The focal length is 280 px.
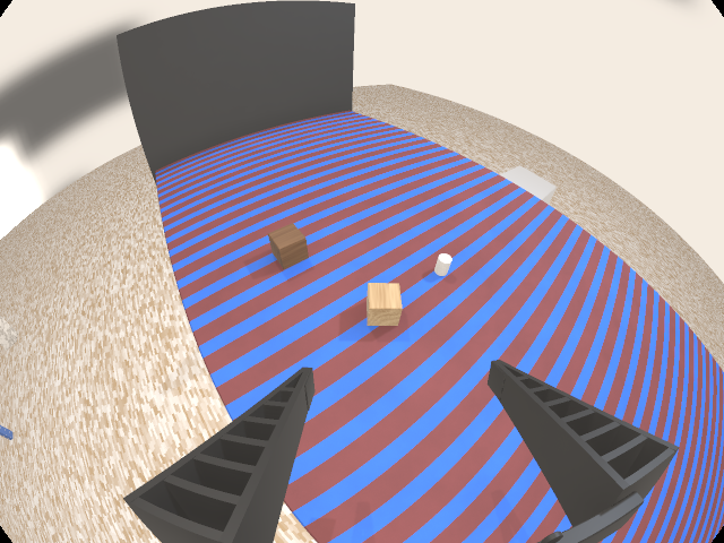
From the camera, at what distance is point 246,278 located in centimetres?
31.2

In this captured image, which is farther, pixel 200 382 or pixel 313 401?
pixel 200 382

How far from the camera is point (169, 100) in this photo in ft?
1.492

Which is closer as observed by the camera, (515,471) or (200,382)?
(515,471)

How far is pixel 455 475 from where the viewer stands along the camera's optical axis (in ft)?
0.577

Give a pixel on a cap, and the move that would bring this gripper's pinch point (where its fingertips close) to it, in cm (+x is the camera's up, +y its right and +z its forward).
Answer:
(442,264), offset (6.5, 7.2, 17.8)

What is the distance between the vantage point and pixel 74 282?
1128 mm

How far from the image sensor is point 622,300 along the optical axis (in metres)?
0.305

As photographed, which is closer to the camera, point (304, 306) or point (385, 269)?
point (304, 306)

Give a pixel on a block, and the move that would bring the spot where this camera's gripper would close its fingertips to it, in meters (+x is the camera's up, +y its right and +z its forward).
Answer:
[384, 304], offset (0.025, -0.002, 0.121)

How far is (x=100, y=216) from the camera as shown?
1.620 metres

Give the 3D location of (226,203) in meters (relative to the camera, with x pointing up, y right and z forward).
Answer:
(0.117, -0.232, 0.423)

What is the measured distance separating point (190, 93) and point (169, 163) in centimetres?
19.0

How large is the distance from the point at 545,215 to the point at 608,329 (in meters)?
0.257

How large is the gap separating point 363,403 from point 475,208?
0.363 metres

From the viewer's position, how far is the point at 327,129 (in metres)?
0.672

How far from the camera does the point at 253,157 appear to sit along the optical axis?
21.55 inches

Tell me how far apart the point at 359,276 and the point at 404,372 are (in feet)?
0.413

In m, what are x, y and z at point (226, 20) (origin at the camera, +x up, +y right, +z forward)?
(0.601, -0.324, 0.406)
